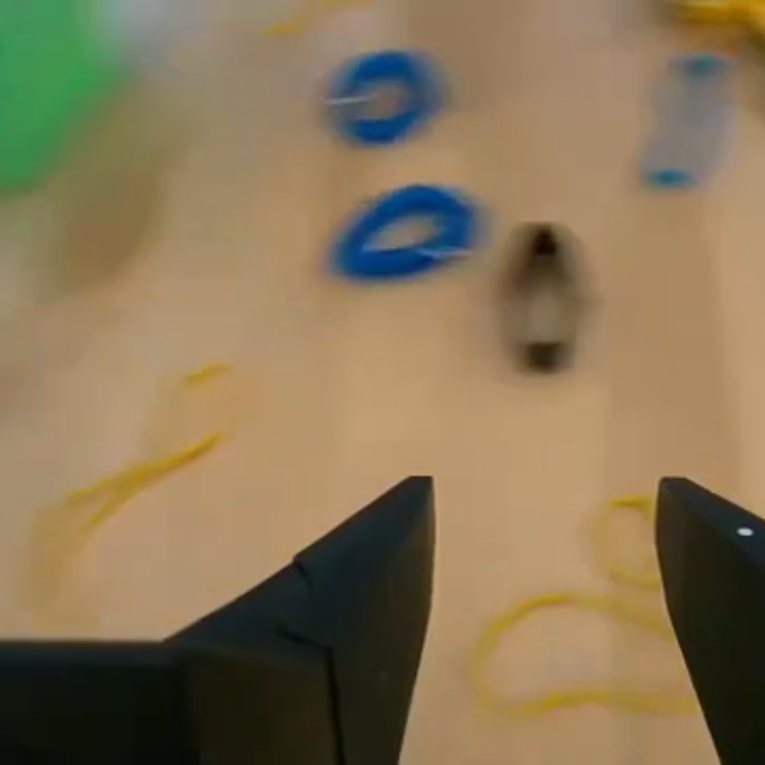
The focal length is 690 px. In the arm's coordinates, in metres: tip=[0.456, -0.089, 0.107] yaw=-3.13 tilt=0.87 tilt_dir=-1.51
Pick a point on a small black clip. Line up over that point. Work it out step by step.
Small black clip: pixel (542, 296)
Where the gripper would land: (539, 638)
Offset right in the image ≈ 0.006 m
Offset up in the image ≈ 0.121 m
Image right, in the arm's axes = (cos(yaw), sin(yaw)) = (cos(-3.13), sin(-3.13)) = (-1.000, -0.012)
Image up, in the arm's axes = (-sin(yaw), cos(yaw)) = (0.012, -1.000)
Move = offset right · image right + offset up · image up = 0.006 · (-1.000, -0.012) + 0.121 · (0.012, -1.000) = (-0.005, -0.121) m
Target = tip + move = (0.456, -0.089) + (-0.005, -0.121) = (0.451, -0.210) m
Length of the move = √((-0.005)² + (-0.121)²) = 0.121 m
Already lined up (within 0.02 m)? 0.121 ≥ 0.02, so no
